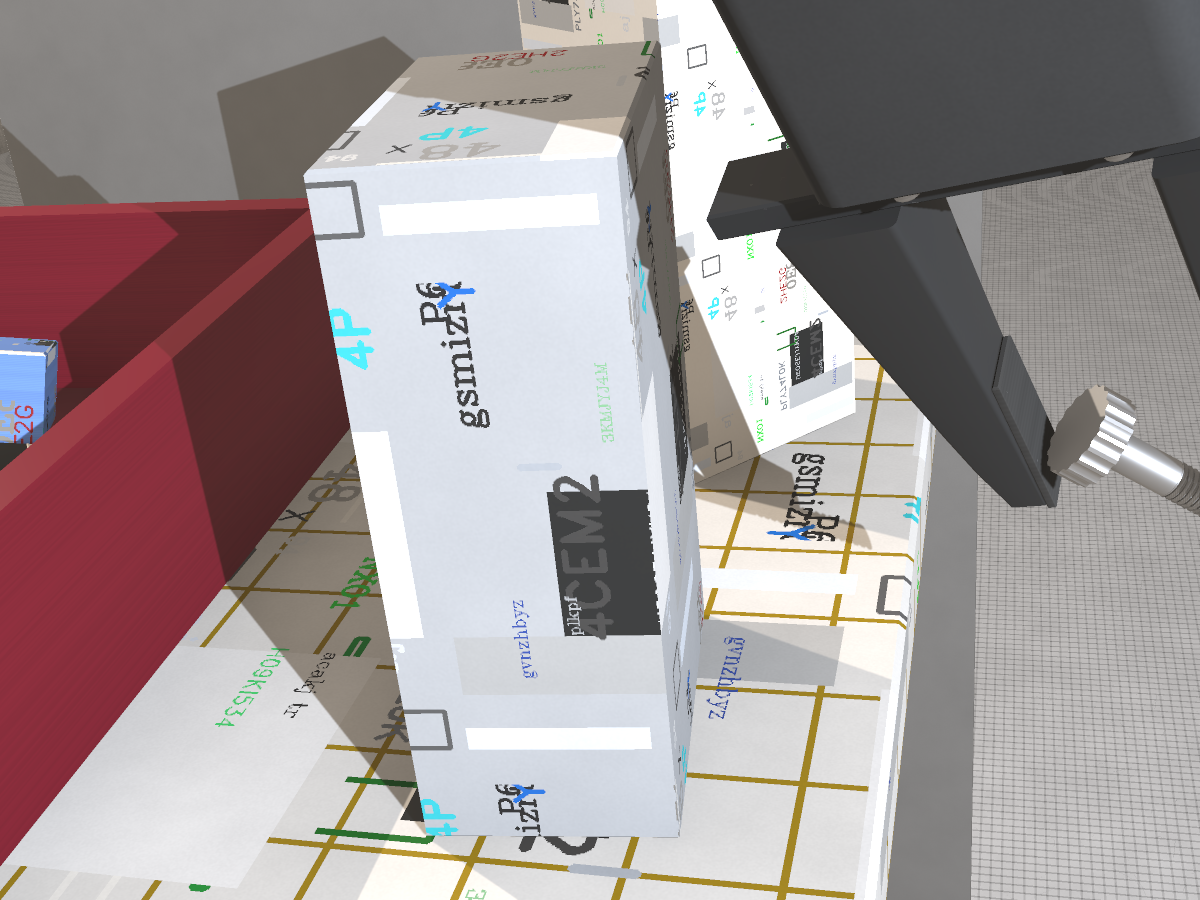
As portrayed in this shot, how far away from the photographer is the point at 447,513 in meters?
0.313

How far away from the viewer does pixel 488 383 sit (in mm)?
298

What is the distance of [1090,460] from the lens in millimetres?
289

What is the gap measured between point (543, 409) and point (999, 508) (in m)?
1.791

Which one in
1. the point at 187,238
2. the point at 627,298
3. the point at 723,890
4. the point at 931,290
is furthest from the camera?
the point at 187,238

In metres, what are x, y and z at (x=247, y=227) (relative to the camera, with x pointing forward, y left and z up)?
(0.562, 0.130, 0.082)

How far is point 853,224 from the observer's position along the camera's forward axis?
0.850 ft

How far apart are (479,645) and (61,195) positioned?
0.815 meters

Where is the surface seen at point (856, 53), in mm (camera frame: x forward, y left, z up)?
(228, -38, 59)

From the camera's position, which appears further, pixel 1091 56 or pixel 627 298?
pixel 627 298

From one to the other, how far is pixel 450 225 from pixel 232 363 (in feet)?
0.671

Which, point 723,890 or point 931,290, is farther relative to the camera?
point 723,890

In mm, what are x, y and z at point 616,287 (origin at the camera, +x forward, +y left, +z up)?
(286, -3, 30)

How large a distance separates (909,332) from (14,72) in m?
0.878

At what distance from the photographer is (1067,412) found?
0.997 feet

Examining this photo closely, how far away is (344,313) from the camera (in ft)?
0.967

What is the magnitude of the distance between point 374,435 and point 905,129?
12.5 centimetres

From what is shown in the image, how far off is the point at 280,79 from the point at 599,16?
557 millimetres

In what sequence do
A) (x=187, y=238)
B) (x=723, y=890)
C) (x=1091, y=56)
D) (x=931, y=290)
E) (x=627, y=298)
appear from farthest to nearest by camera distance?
(x=187, y=238) → (x=723, y=890) → (x=627, y=298) → (x=931, y=290) → (x=1091, y=56)

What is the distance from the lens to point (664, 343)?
0.344 meters

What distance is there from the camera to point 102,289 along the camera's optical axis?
1.929 feet

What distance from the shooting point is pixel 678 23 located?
17.03 inches

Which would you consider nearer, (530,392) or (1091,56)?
(1091,56)
